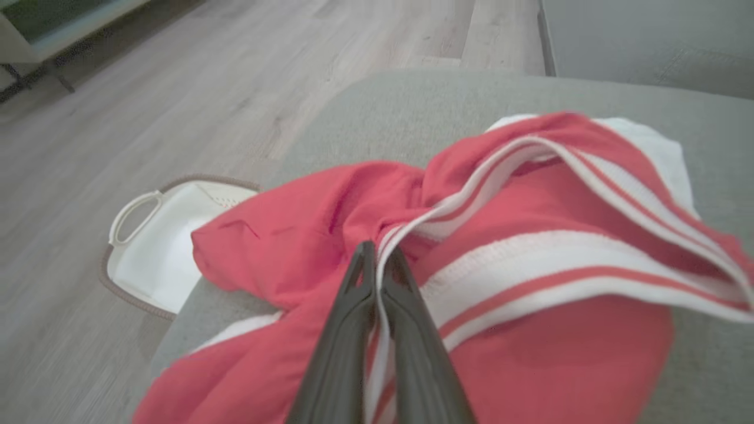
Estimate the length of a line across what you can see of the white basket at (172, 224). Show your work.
Real span ~ 23.6 cm
Endpoints: (124, 300), (204, 175)
Span in the image = sqrt((204 - 124)**2 + (300 - 175)**2) = 148 px
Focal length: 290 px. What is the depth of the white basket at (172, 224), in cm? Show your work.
Distance = focal length * real span / span in the image = 290 * 23.6 / 148 = 46.2 cm
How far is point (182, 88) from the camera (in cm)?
100.8
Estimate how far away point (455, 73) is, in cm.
25.5
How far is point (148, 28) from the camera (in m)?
1.37
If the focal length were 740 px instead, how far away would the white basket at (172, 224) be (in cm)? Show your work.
Distance = focal length * real span / span in the image = 740 * 23.6 / 148 = 118.0 cm
